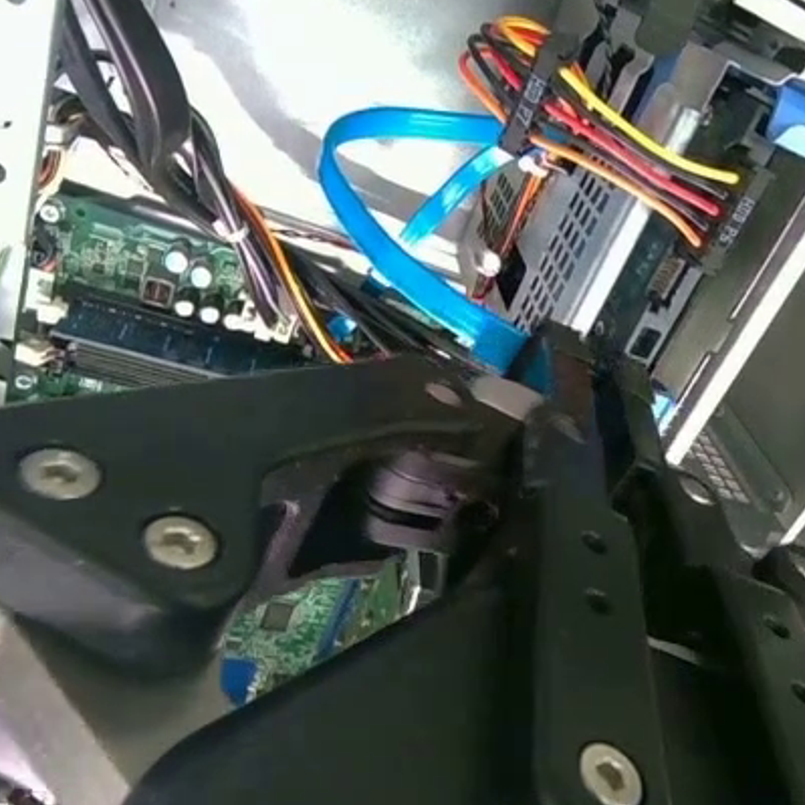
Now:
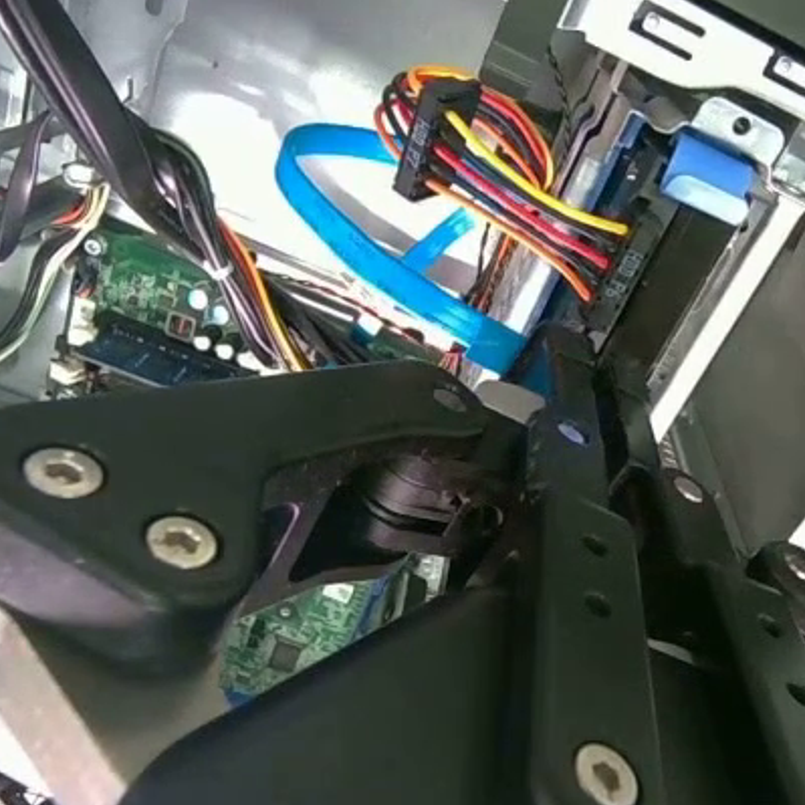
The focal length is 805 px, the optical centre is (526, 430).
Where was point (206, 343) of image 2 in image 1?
[189, 309]
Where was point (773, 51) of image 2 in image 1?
out of view
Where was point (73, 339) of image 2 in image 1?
[44, 317]
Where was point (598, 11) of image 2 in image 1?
out of view
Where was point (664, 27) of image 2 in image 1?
out of view
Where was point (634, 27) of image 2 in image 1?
out of view
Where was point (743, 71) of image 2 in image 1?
out of view
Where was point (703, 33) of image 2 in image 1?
out of view
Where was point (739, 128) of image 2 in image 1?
out of view
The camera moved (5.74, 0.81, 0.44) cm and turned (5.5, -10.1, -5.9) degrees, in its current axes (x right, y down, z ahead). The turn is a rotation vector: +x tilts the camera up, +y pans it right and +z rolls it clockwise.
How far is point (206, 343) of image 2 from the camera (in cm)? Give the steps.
Match in image 1: (189, 309)
Lens distortion: small
Corrected for the turn = (189, 309) rotated by (-5.5, 10.1, 5.9) degrees = (358, 367)
Parallax in x = 358 - 206 = 152 px
Pixels from centre = 358 - 526 = -168 px
Depth = (focal length * move right - pixels from centre * move ahead) / parallax = (805 * 5.74 - (-168) * 0.44) / 152 = (4620.7 - (-73.92)) / 152 = 4694.62 / 152 = 30.9 cm
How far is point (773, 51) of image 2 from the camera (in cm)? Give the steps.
Match in image 1: out of view, so can't triangulate
Depth: about 13.1 cm
